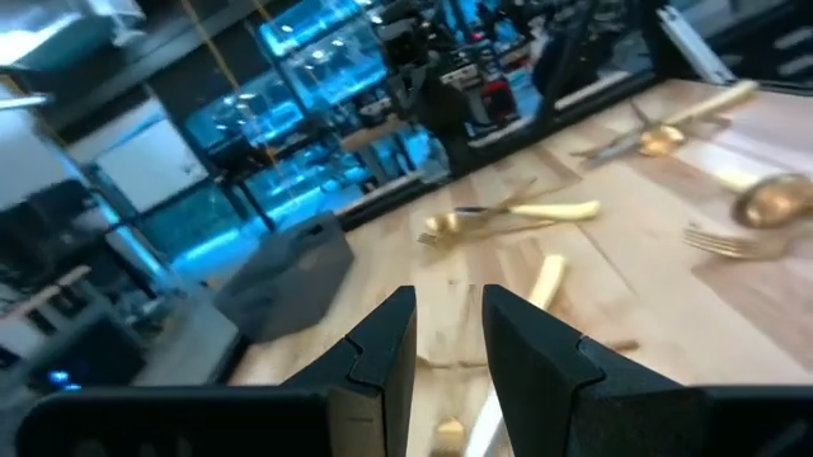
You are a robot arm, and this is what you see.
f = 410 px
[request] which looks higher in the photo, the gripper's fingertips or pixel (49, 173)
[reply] pixel (49, 173)
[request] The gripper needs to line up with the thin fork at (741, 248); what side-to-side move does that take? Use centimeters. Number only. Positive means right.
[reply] 23.4
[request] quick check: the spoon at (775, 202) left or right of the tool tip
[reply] right
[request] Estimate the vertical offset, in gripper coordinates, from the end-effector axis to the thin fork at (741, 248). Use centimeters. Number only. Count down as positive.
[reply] 5.9
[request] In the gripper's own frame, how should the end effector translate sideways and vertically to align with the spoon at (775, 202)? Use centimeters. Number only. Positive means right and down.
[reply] [26.4, 2.8]
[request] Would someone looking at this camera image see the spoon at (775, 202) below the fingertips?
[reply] no
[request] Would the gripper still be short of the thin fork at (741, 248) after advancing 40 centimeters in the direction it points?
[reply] no
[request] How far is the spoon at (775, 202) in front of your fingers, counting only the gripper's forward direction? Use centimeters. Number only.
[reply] 20.0
